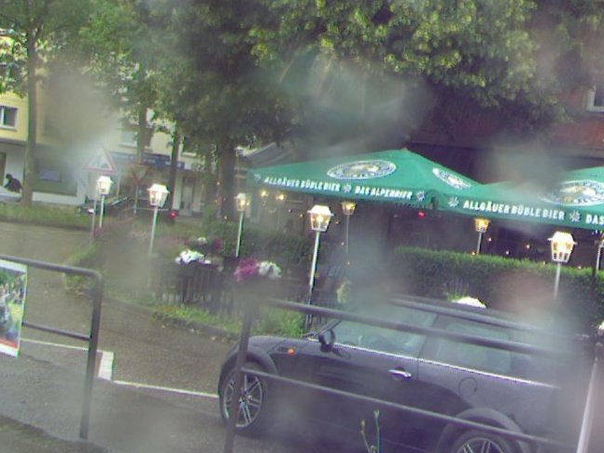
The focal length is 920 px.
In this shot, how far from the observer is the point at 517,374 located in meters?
6.44

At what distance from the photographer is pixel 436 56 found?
1896cm

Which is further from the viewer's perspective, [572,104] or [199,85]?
[572,104]

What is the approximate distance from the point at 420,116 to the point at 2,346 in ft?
61.5

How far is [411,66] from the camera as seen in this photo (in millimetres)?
18164

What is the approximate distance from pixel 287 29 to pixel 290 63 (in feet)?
2.71

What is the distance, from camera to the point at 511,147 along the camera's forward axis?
90.7ft

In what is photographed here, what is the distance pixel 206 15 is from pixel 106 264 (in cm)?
562

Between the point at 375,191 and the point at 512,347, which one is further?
the point at 375,191

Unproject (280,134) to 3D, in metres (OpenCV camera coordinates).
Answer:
(-0.52, -2.48, 26.52)

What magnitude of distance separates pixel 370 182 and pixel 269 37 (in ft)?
16.8

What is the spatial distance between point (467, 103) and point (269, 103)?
4509 millimetres

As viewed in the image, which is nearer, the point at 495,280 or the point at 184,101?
the point at 495,280

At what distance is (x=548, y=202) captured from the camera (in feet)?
44.1

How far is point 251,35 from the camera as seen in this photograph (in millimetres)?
19869

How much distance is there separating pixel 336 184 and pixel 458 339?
8.95 m

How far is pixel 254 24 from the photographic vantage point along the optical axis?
805 inches

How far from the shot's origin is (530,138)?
22393 mm

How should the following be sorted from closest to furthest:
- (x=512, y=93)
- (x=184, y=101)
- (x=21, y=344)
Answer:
1. (x=21, y=344)
2. (x=512, y=93)
3. (x=184, y=101)

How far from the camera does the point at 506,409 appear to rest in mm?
6227

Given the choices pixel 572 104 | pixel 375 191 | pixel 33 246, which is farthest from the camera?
pixel 33 246

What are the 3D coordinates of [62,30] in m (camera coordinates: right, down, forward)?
(-9.41, -7.60, 39.77)

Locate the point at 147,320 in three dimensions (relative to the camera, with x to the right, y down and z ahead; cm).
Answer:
(-263, 159, 1674)
